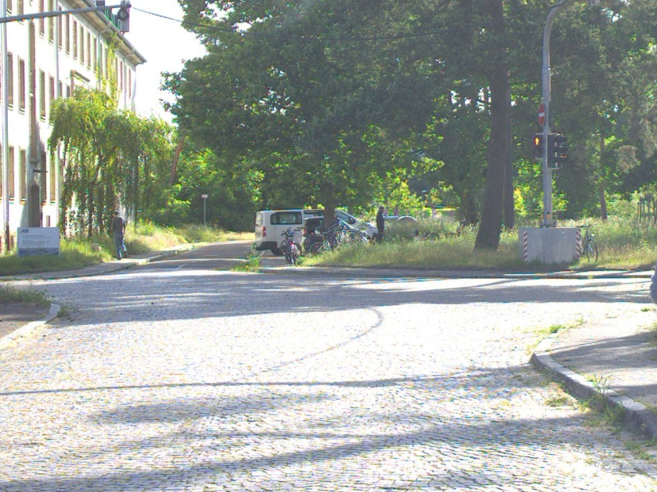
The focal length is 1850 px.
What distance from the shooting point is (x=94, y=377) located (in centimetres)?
1755

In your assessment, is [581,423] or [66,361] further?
[66,361]

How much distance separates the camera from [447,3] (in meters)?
53.9

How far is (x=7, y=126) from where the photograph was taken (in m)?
65.0

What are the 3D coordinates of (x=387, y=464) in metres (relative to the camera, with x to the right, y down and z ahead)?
(0.36, 1.32, 11.19)

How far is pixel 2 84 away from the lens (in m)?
64.1

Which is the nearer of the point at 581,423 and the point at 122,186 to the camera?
the point at 581,423

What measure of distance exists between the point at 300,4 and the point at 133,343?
44451 mm

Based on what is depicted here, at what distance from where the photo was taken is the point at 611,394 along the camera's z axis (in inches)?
571

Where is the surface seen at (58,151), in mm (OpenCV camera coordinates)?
(-11260, -3903, 77437)

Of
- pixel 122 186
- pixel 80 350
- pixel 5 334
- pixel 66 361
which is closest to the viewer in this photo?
pixel 66 361

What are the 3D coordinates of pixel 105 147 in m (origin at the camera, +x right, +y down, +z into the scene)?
(-9.57, -4.22, 79.64)

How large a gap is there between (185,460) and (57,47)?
68208 millimetres

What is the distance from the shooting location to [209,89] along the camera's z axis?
67.2m

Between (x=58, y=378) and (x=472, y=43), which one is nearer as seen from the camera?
(x=58, y=378)

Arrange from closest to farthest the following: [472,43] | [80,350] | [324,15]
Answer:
[80,350] → [472,43] → [324,15]

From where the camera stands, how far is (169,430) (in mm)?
13098

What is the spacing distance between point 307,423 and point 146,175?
213ft

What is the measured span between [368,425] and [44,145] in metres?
61.9

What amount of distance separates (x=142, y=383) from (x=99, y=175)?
61751 mm

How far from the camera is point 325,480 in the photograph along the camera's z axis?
34.5 ft

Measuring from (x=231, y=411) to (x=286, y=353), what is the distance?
565 cm

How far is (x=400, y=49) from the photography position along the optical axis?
53075 mm
